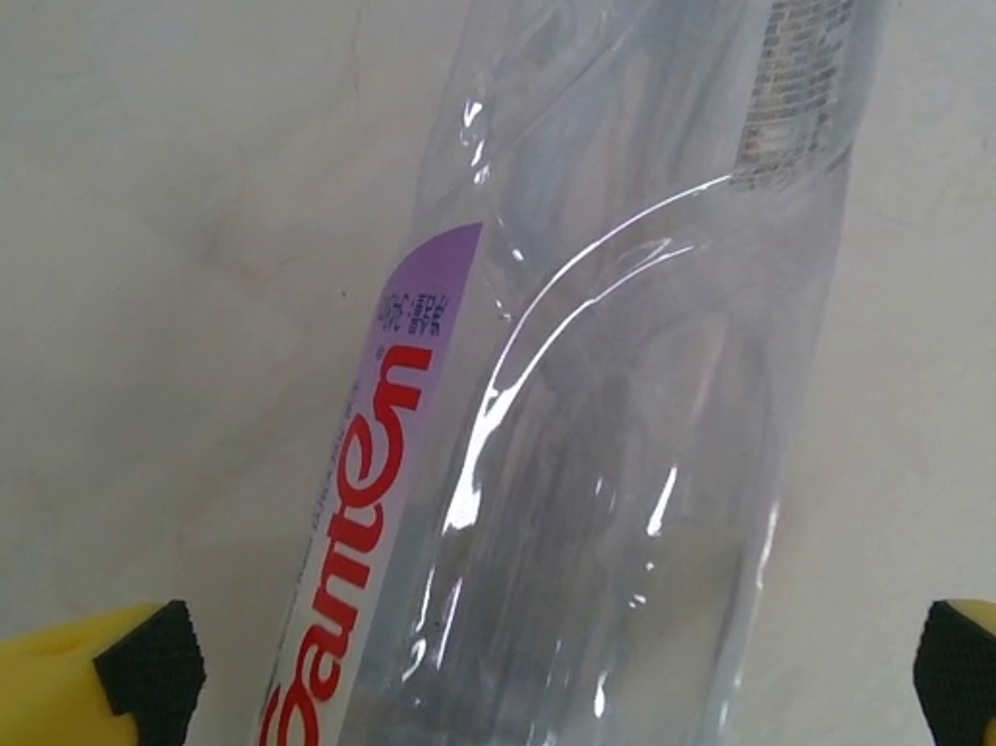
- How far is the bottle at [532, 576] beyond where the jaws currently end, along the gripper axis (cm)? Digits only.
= 2.8
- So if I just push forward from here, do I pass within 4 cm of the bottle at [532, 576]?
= yes
